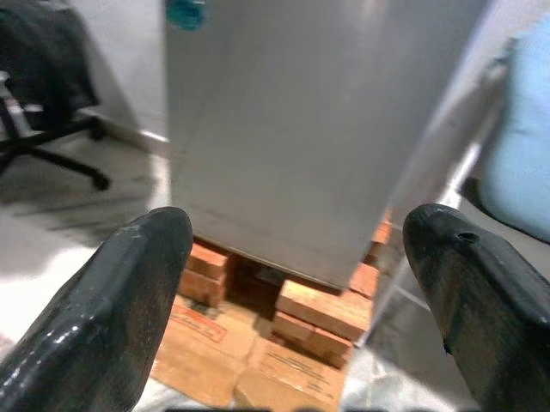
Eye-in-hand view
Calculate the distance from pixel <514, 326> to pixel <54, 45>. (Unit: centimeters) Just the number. 108.6
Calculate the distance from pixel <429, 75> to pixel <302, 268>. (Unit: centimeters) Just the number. 46.8
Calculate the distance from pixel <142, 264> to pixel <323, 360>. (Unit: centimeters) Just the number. 88.9
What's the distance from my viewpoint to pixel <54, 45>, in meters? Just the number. 0.859
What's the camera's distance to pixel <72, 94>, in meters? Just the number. 0.893
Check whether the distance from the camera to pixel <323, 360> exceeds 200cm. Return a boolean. false
